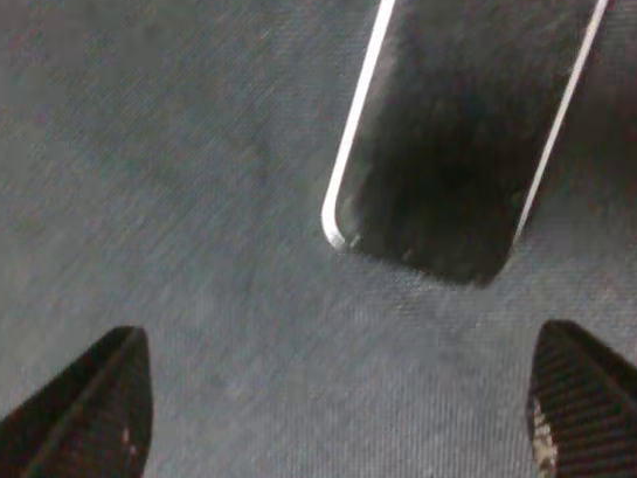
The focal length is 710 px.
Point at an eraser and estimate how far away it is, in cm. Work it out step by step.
Position in the image: (483, 81)
Endpoints: (368, 45), (567, 109)
Size in the image = √((567 − 368)² + (109 − 45)²) = 209 px
Actual size ≈ 6.1 cm
Distance = focal length × actual size / size in the image = 710 × 6.1 / 209 = 20.7 cm
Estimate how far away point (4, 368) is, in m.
0.28
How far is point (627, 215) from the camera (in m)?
0.22
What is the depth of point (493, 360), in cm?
24.0
